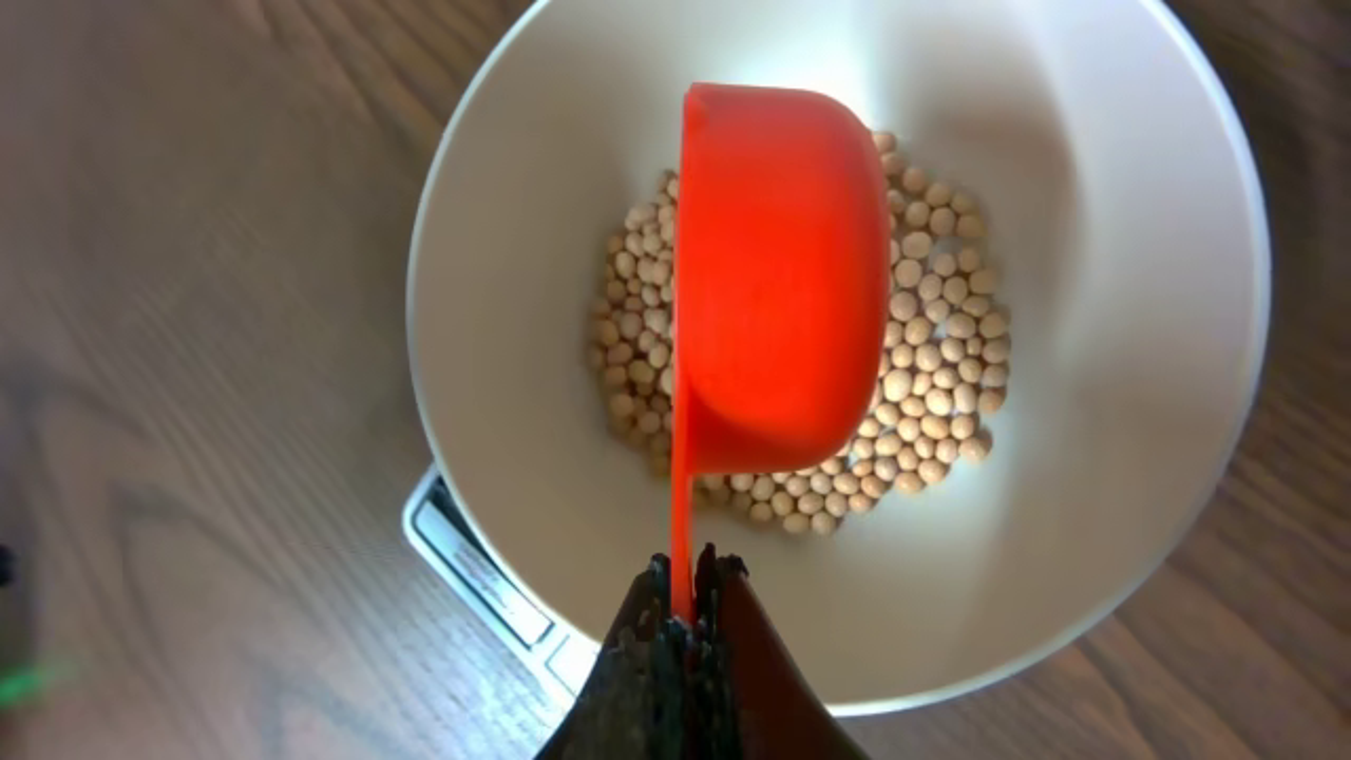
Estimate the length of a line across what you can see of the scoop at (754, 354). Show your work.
True size ≈ 2.9 cm
Edge pixels: (677, 351), (877, 359)
Size in the image = sqrt((877 - 677)^2 + (359 - 351)^2) = 200 px
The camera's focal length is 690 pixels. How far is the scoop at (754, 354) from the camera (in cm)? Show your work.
Distance = focal length * true size / size in the image = 690 * 2.9 / 200 = 10.0 cm
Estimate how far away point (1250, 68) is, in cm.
20.3
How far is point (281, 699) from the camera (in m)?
0.292
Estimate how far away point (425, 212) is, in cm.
15.8
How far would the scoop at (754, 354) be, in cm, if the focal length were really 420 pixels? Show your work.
Distance = focal length * true size / size in the image = 420 * 2.9 / 200 = 6.1 cm
